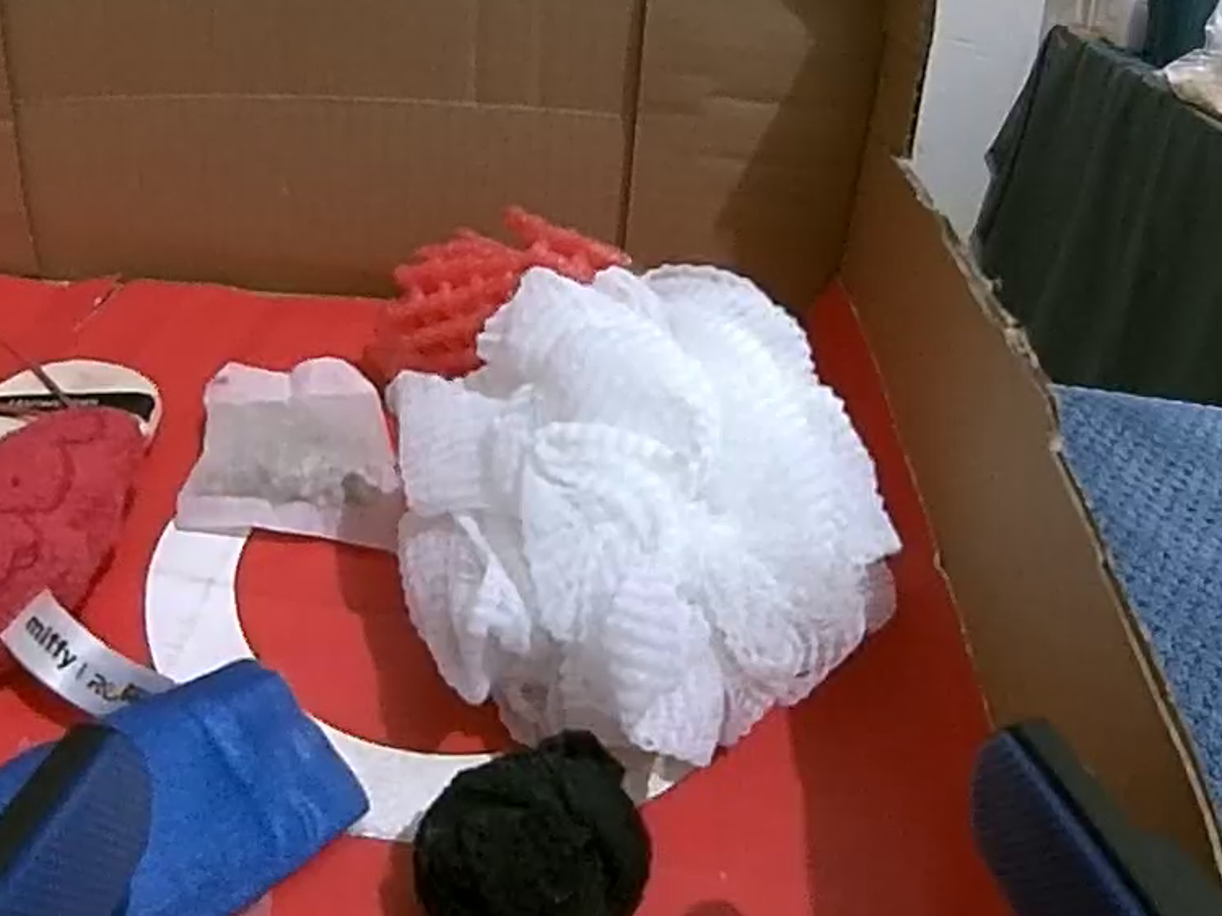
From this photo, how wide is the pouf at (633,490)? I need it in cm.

Roughly 8 centimeters

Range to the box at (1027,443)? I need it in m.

Roughly 0.15 meters

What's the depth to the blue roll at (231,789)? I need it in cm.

Roughly 15 centimeters

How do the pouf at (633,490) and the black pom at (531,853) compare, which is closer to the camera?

The black pom

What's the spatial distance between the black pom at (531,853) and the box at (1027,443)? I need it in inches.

Roughly 4 inches

